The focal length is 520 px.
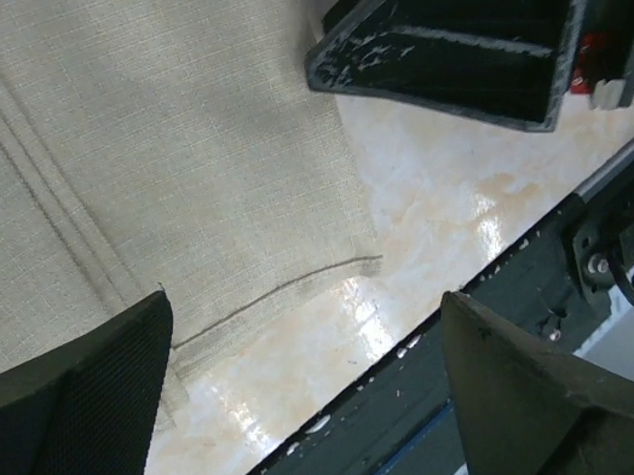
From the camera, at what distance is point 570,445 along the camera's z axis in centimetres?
7.7

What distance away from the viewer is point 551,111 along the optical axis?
0.497 ft

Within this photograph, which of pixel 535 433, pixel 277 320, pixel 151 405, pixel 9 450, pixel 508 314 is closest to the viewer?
pixel 9 450

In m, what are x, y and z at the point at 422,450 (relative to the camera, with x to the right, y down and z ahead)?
(0.064, 0.130, 0.319)

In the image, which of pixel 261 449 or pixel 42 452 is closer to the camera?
pixel 42 452

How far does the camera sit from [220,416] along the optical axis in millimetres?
240

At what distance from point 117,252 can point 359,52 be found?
11.1cm

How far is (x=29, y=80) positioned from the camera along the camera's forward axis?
160 millimetres

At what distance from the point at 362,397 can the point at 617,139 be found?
0.23 meters

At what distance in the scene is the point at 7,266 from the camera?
0.17m

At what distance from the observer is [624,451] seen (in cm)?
6.4

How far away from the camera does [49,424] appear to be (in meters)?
0.08

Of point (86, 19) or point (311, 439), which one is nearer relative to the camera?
point (86, 19)

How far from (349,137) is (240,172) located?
5.2 centimetres

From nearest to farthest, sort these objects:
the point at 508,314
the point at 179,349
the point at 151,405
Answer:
the point at 151,405 < the point at 179,349 < the point at 508,314

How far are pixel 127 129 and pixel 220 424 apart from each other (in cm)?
14.0

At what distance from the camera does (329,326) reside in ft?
0.84

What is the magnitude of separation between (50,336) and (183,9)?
126 mm

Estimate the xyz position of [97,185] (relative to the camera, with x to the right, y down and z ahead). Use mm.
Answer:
(-77, -18, 180)

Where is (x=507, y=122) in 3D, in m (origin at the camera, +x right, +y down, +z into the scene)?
(0.058, -0.035, 0.159)

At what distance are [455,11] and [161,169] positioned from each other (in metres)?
0.11

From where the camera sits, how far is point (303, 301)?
0.798 ft
